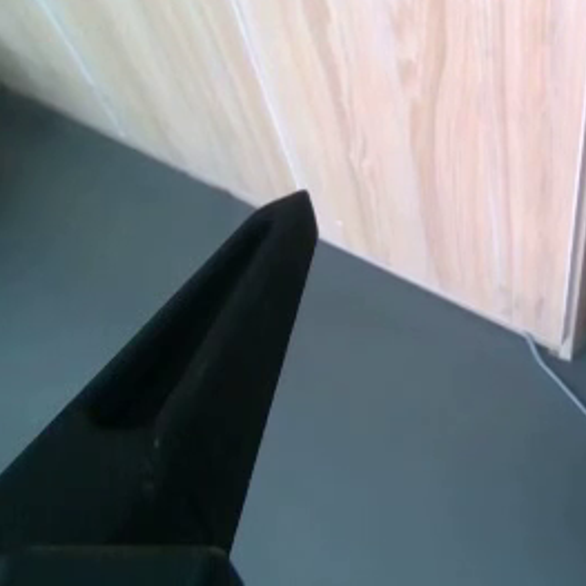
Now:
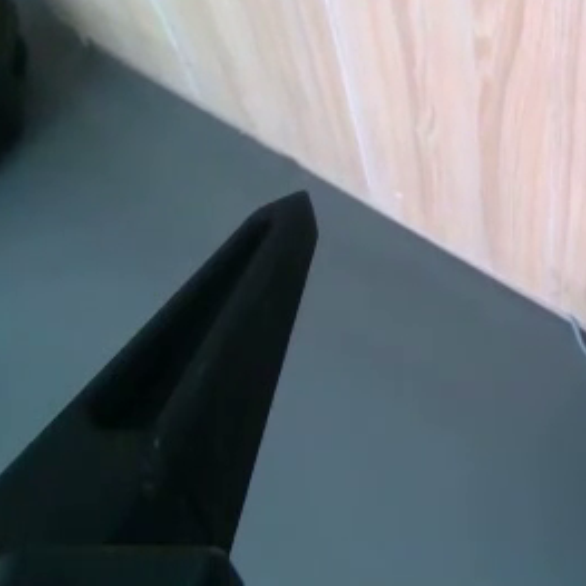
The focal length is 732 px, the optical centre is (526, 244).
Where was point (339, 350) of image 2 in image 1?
[290, 386]
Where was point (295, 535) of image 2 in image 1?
[256, 585]
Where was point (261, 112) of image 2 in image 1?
[188, 146]
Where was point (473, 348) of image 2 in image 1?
[428, 372]
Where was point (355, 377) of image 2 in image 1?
[308, 413]
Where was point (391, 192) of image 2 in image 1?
[330, 220]
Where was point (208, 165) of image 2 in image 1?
[138, 204]
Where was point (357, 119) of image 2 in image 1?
[288, 148]
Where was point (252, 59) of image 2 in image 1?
[173, 93]
